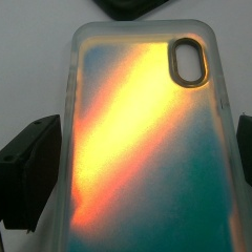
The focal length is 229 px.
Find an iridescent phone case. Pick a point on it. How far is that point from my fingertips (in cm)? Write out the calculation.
Where the fingertips would meet: pixel (145, 130), depth ≈ 11.2 cm
Iridescent phone case: pixel (149, 152), depth ≈ 8.4 cm
Ahead = object depth - fingertip depth = 8.4 - 11.2 = -2.8 cm
Right of the fingertips ≈ -0.1 cm
Down from the fingertips ≈ 0.8 cm
Straight-line distance = √(ahead² + right² + down²) = √((-2.8)² + (-0.1)² + 0.8²) = 2.9 cm
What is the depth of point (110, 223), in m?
0.074
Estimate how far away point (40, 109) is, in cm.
11.4
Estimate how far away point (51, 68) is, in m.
0.124
